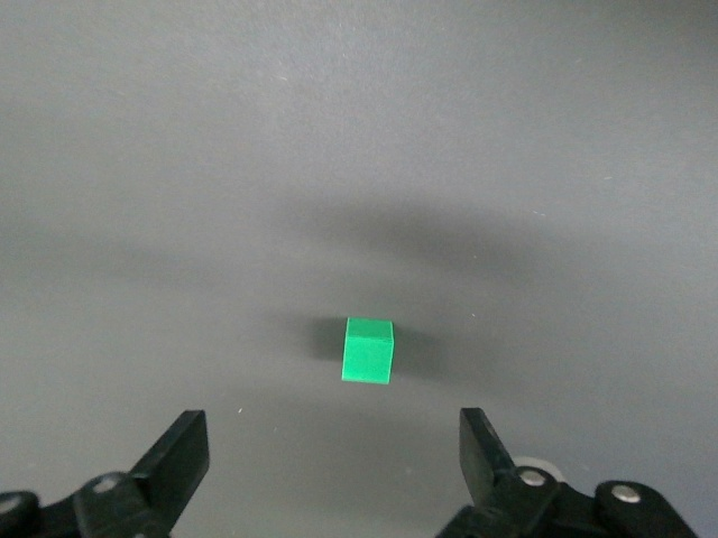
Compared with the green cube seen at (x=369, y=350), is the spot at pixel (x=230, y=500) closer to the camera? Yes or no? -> No
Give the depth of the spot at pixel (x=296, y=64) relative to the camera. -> ~27.9 centimetres
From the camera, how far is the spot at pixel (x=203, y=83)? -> ~28.3 centimetres
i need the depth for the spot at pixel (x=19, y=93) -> ~28.7 centimetres
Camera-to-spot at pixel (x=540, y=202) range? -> ~30.5 centimetres
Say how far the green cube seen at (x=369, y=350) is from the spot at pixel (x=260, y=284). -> ~9.7 centimetres
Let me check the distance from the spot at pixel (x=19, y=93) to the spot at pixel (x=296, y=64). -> ~18.7 centimetres
